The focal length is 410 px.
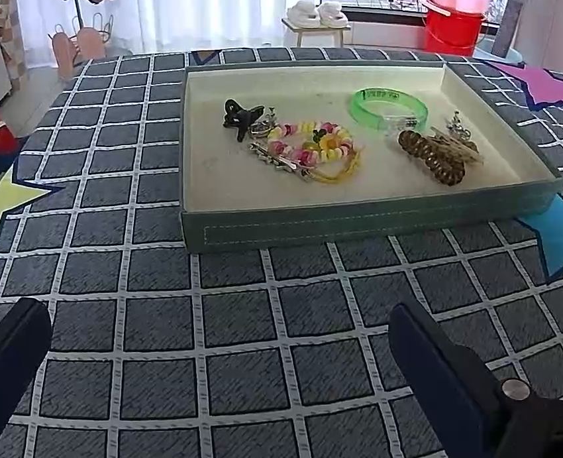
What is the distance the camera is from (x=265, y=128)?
32.9 centimetres

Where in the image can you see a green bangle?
(387,109)

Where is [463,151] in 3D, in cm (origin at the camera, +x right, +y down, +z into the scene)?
(15.7, -6.1, 31.9)

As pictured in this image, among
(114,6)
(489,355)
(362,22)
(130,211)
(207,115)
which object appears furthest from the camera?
(362,22)

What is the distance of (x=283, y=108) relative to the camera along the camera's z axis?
14.65 inches

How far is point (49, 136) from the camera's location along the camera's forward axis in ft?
1.074

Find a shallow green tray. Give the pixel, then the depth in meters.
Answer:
[348, 225], 0.249 meters

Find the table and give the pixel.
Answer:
(215, 368)

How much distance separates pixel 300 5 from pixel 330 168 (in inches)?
62.38

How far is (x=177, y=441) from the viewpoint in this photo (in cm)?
16.5

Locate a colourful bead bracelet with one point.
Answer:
[311, 142]

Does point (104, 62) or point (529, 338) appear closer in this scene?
point (529, 338)

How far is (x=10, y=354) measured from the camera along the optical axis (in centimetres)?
7.3

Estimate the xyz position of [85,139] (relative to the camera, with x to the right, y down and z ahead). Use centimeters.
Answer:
(-17.4, -7.8, 32.8)

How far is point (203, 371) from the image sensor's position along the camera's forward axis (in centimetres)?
19.2

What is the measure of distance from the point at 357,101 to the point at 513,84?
272 mm

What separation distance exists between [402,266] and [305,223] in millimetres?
68

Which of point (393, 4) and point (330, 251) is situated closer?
point (330, 251)

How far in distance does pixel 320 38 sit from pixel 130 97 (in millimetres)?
1545

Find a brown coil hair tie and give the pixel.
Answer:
(430, 156)

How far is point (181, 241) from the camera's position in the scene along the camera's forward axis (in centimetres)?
25.3

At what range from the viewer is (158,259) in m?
0.241
